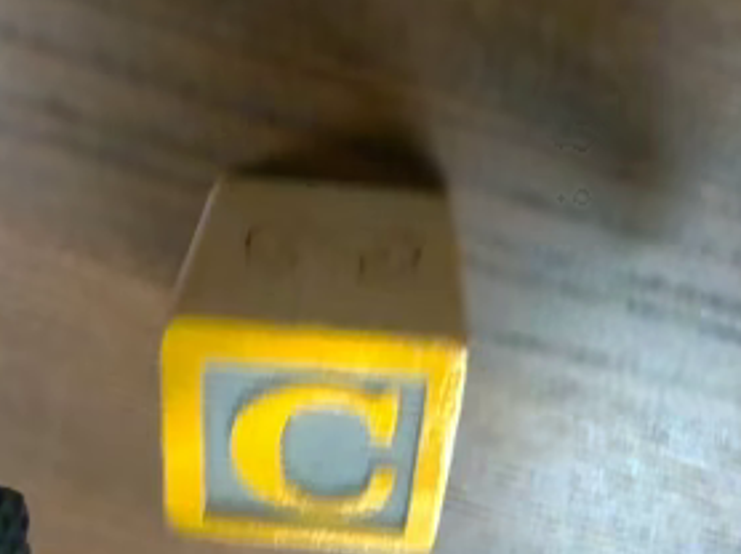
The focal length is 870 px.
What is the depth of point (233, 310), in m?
0.082
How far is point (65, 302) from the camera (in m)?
0.118
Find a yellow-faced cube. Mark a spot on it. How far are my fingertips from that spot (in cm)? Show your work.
Where the fingertips would meet: at (352, 520), depth ≈ 9.5 cm
Yellow-faced cube: at (315, 336), depth ≈ 8.0 cm
Ahead = object depth - fingertip depth = 8.0 - 9.5 = -1.5 cm
Right of the fingertips ≈ -0.3 cm
Down from the fingertips ≈ -2.2 cm
Straight-line distance = √(ahead² + right² + down²) = √((-1.5)² + (-0.3)² + (-2.2)²) = 2.7 cm
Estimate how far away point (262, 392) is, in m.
0.084
